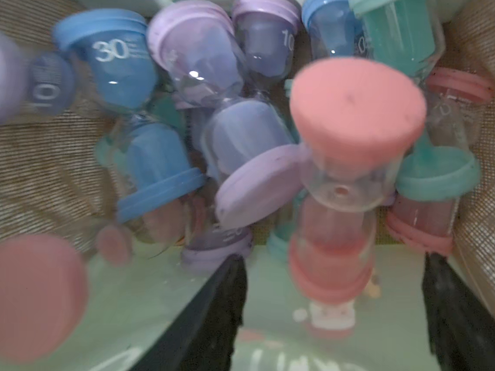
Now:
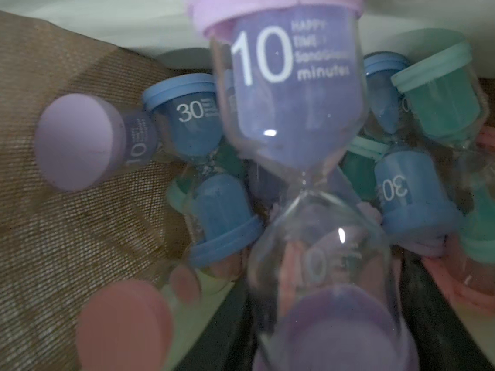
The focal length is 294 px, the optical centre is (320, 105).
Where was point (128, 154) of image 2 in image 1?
[31, 95]
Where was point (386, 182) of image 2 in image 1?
hidden
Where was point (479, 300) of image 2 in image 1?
[428, 246]
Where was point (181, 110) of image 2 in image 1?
[99, 48]
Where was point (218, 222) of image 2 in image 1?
[150, 175]
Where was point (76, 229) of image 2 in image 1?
out of view
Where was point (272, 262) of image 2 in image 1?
moved
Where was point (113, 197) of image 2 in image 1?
[32, 156]
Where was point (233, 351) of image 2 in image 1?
on the gripper
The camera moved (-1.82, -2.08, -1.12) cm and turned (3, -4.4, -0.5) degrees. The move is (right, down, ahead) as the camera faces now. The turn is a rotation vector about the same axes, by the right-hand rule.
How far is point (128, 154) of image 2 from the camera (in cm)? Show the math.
In image 1: (31, 95)
Lens distortion: small
Corrected for the turn = (31, 95) rotated by (-3, 4.4, 0.5) degrees = (73, 108)
Shift in x = 73 - 128 = -55 px
Pixels from centre = 73 - 320 = -247 px
Depth = (focal length * move right - pixels from centre * move ahead) / shift = (294 * (-1.82) - (-247) * (-1.12)) / (-55) = (-535.08 - 276.64) / (-55) = -811.72 / (-55) = 14.8 cm
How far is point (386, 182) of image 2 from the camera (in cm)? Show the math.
In image 1: hidden, so can't triangulate
Estimated depth: about 15.2 cm
